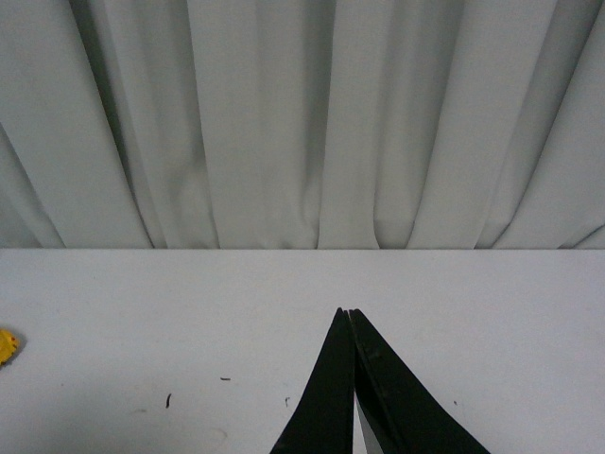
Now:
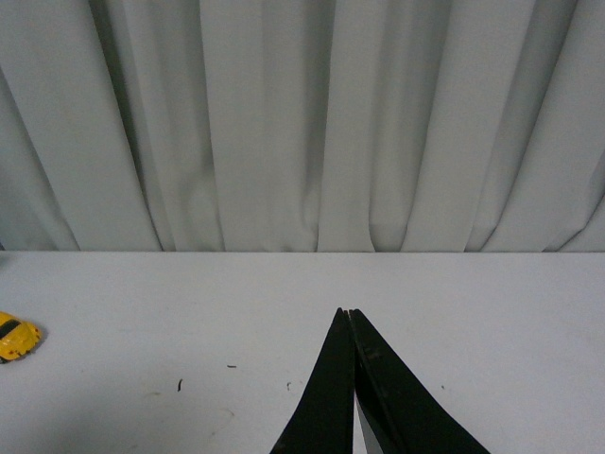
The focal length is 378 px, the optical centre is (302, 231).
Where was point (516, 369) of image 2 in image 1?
[534, 382]
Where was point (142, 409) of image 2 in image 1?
[126, 428]
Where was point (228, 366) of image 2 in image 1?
[221, 379]
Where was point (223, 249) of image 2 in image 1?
[217, 246]
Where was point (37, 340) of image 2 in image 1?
[14, 349]
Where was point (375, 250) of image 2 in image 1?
[380, 247]
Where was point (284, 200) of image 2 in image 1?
[281, 195]
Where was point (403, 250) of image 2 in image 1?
[409, 247]
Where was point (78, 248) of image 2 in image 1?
[63, 245]
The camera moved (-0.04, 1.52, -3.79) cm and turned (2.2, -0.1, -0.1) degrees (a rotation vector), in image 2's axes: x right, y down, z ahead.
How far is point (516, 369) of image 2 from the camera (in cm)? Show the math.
Same point in image 1: (534, 382)
Lens distortion: small
Without the rotation = (534, 382) rotated by (-2.2, 0.1, 0.1) degrees = (538, 400)
Disparity in y = 400 - 369 = 31 px
Pixels from centre = 400 - 231 = 169 px
Depth = (focal length * move down - pixels from centre * move ahead) / disparity = (378 * 1.52 - 169 * (-3.79)) / 31 = (574.56 - (-640.51)) / 31 = 1215.07 / 31 = 39.2 cm
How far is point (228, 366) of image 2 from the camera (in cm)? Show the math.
Same point in image 1: (221, 379)
Lens distortion: small
Without the rotation = (221, 379) rotated by (-2.2, 0.1, 0.1) degrees = (220, 396)
Disparity in y = 396 - 366 = 30 px
Pixels from centre = 396 - 231 = 165 px
Depth = (focal length * move down - pixels from centre * move ahead) / disparity = (378 * 1.52 - 165 * (-3.79)) / 30 = (574.56 - (-625.35)) / 30 = 1199.91 / 30 = 40.0 cm
